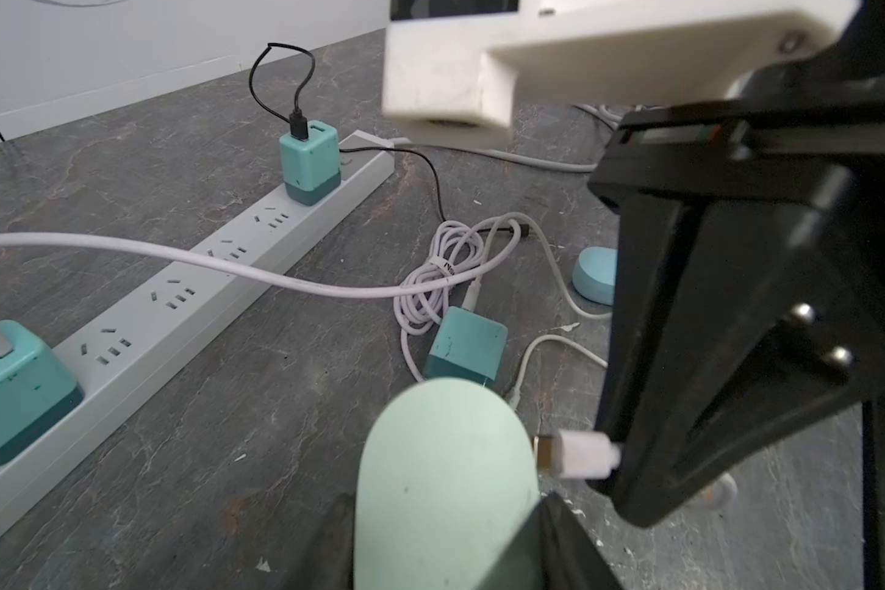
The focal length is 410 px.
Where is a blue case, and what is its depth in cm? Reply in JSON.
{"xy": [593, 284], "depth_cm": 30.9}
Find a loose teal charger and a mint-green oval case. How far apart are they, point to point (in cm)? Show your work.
Loose teal charger: at (464, 348), depth: about 24.3 cm
Mint-green oval case: at (445, 506), depth: about 8.2 cm
Difference across the image: about 1.1 cm
Depth difference = 24.3 - 8.2 = 16.1 cm
Straight-line distance = sqrt(difference across the image^2 + depth difference^2) = sqrt(1.1^2 + 16.1^2) = 16.1 cm
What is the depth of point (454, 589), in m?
0.08
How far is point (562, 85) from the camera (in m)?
0.11
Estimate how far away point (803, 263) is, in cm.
9.2
